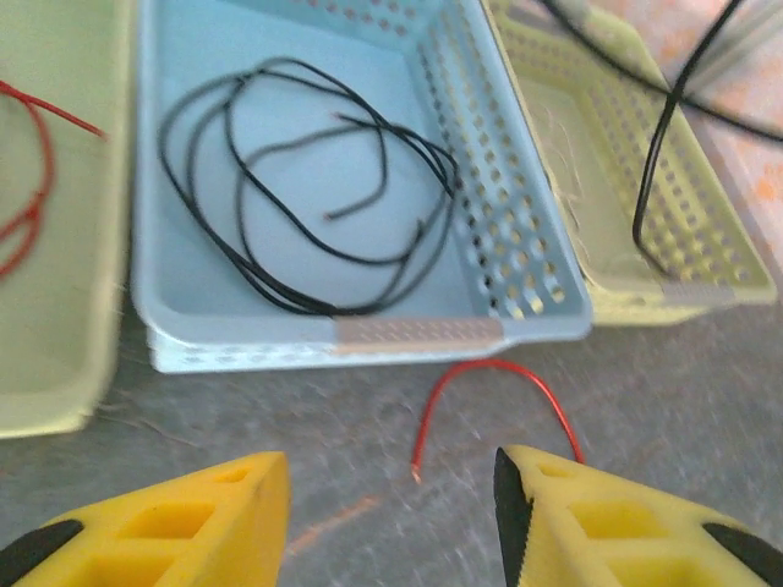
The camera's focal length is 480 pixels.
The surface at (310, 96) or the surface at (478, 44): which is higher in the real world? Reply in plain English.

The one that's higher is the surface at (478, 44).

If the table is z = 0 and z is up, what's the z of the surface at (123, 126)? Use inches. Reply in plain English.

Measured up from the table, the surface at (123, 126) is at 3.2 inches.

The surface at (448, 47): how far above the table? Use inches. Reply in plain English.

Relative to the table, the height of the surface at (448, 47) is 1.7 inches.

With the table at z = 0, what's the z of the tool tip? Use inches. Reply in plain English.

The fingertips are 5.8 inches off the table.

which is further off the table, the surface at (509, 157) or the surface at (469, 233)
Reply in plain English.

Of the surface at (509, 157) and the surface at (469, 233), the surface at (509, 157) is higher.

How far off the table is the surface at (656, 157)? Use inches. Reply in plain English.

Measured up from the table, the surface at (656, 157) is at 1.9 inches.

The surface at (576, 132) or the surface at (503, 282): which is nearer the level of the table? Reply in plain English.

Of the surface at (576, 132) and the surface at (503, 282), the surface at (576, 132) is lower.

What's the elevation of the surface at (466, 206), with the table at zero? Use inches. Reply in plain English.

Relative to the table, the height of the surface at (466, 206) is 0.7 inches.

